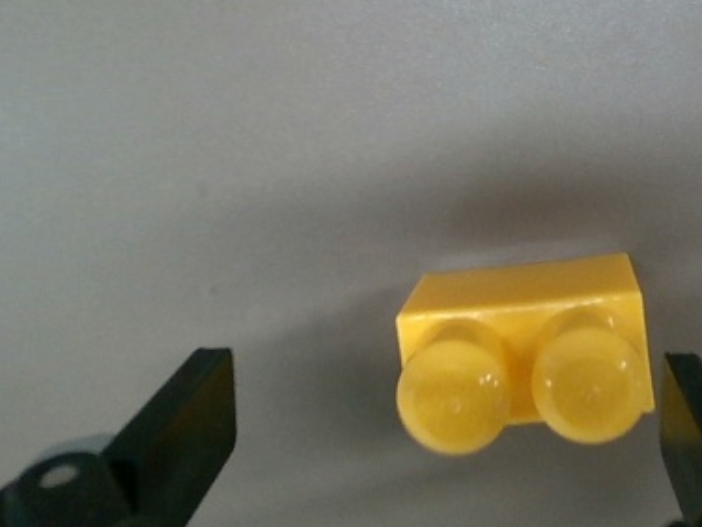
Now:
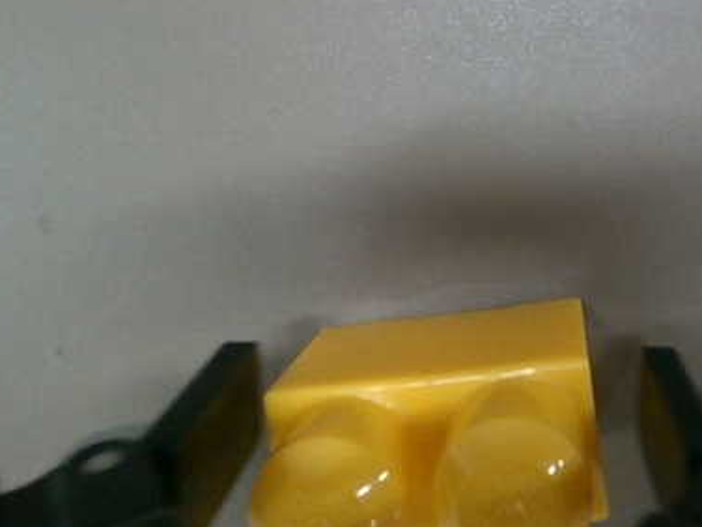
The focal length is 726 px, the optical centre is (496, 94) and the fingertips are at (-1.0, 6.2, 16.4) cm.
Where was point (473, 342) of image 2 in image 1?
[548, 282]
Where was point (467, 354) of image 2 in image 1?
[545, 290]
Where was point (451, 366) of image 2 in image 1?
[534, 298]
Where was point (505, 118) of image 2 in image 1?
[570, 111]
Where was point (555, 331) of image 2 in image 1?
[611, 275]
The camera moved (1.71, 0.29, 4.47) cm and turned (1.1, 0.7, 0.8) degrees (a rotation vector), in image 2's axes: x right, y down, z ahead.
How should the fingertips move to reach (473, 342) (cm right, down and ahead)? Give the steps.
Match in image 1: (548, 282)
Lens distortion: small
Without the rotation = (548, 282) rotated by (-1.1, -0.7, -0.8) degrees = (542, 296)
Disparity in x = 542 - 473 = 69 px
Pixels from centre = 542 - 496 = 46 px
Depth = (focal length · move right - pixels from centre · move ahead) / disparity = (726 · 1.71 - 46 · 4.47) / 69 = (1241.46 - 205.62) / 69 = 1035.84 / 69 = 15.0 cm
Right of the camera = (x - centre x) · depth / focal length = (473 - 496) · 15.0 / 726 = -0.5 cm
Down from the camera = (y - centre y) · depth / focal length = (342 - 94) · 15.0 / 726 = 5.1 cm
From the fingertips = (right, down, depth) - fingertips = (-0.5, 5.1, 15.0) - (-1.0, 6.2, 16.4) = (0.5, -1.1, -1.4) cm
Between the fingers? maybe
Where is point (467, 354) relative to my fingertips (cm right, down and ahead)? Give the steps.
Match in image 1: (545, 290)
Lens distortion: small
Without the rotation = (545, 290) rotated by (-1.1, -0.7, -0.8) degrees = (539, 304)
Disparity in x = 539 - 467 = 72 px
Pixels from centre = 539 - 496 = 43 px
Depth = (focal length · move right - pixels from centre · move ahead) / disparity = (726 · 1.71 - 43 · 4.47) / 72 = (1241.46 - 192.21) / 72 = 1049.25 / 72 = 14.6 cm
Right of the camera = (x - centre x) · depth / focal length = (467 - 496) · 14.6 / 726 = -0.6 cm
Down from the camera = (y - centre y) · depth / focal length = (354 - 94) · 14.6 / 726 = 5.2 cm
From the fingertips = (right, down, depth) - fingertips = (-0.6, 5.2, 14.6) - (-1.0, 6.2, 16.4) = (0.4, -1.0, -1.8) cm
Between the fingers? maybe
